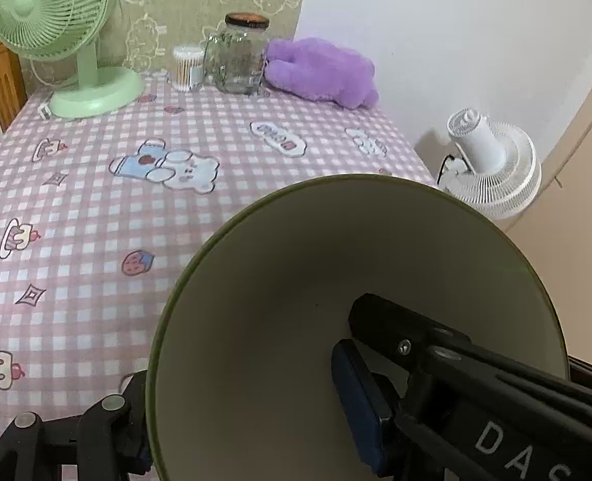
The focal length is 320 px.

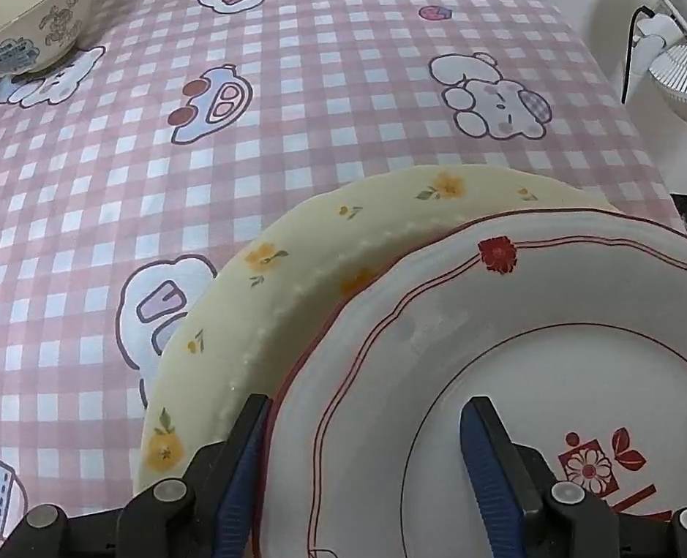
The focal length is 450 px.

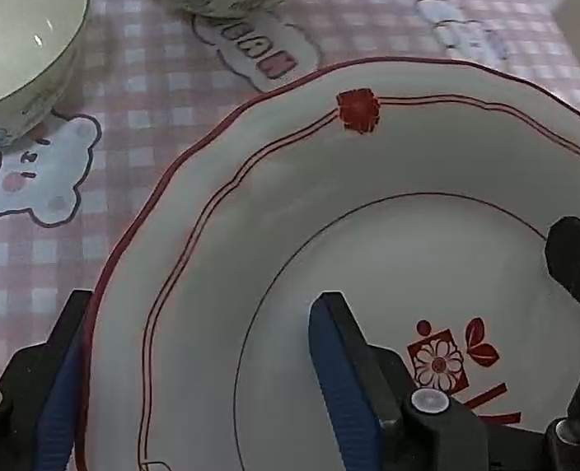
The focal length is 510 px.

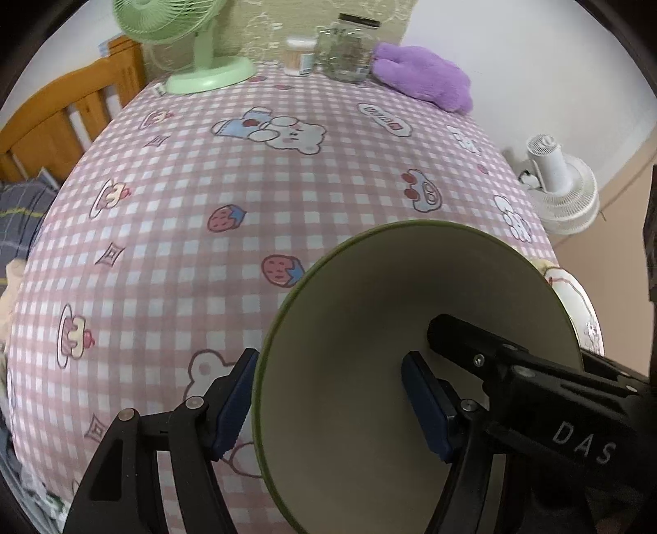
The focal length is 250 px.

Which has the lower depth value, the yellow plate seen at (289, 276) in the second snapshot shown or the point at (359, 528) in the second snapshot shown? The point at (359, 528) in the second snapshot shown.
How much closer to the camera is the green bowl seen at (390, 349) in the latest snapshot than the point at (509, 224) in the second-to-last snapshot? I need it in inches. 1.4 inches.
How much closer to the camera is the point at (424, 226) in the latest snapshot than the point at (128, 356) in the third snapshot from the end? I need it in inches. 3.1 inches.
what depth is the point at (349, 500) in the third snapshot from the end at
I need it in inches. 3.8 inches.
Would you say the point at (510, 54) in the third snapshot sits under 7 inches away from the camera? No.
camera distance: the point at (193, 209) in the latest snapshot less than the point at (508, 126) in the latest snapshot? Yes.
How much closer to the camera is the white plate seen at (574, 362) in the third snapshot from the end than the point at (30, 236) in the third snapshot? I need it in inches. 3.6 inches.
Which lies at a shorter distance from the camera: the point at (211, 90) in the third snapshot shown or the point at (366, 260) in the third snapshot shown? The point at (366, 260) in the third snapshot shown.
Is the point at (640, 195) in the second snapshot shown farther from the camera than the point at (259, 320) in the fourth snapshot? Yes.
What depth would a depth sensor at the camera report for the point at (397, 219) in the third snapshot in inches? 5.4 inches.
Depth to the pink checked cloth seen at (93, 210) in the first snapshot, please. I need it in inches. 10.9 inches.
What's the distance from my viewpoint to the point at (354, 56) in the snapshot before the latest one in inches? 11.5 inches.
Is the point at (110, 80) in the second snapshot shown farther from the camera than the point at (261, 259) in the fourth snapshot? Yes.
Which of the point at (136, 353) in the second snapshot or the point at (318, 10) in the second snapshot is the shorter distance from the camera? The point at (136, 353) in the second snapshot.
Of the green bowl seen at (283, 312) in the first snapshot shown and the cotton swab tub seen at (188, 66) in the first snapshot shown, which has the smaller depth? The green bowl.
